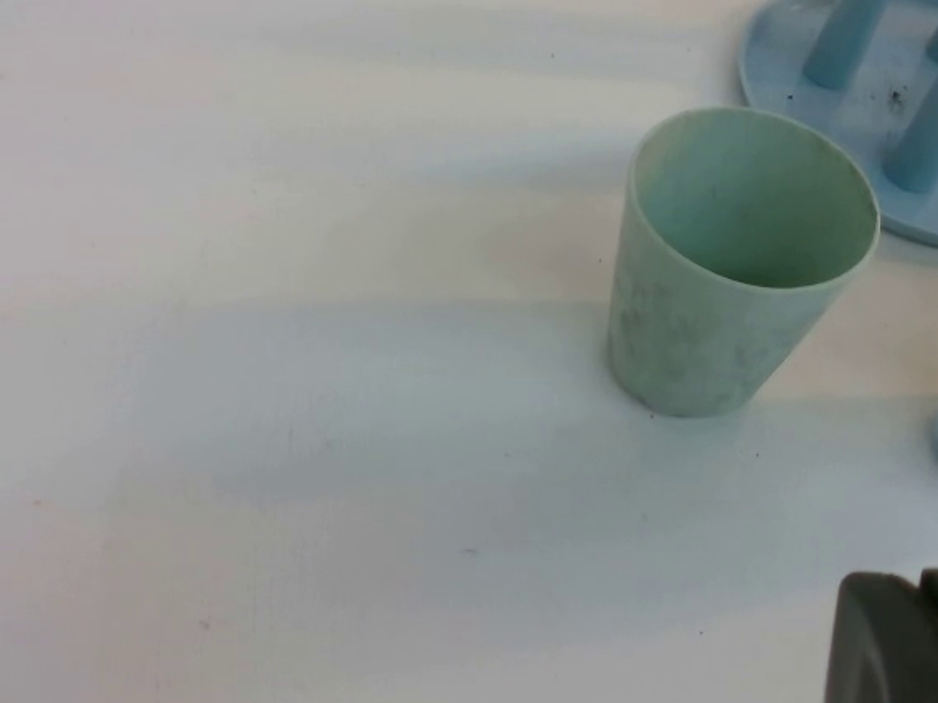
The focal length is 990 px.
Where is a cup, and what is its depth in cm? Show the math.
Pixel: (750, 215)
Edge pixels: (722, 412), (766, 113)
Size in the image = √((766 - 722)² + (412 - 113)²) = 302 px
Physical size ≈ 10.4 cm
Depth = focal length × physical size / size in the image = 990 × 10.4 / 302 = 34.1 cm
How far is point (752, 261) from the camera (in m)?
0.37
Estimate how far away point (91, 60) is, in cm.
44.2
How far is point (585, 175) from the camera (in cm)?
44.3
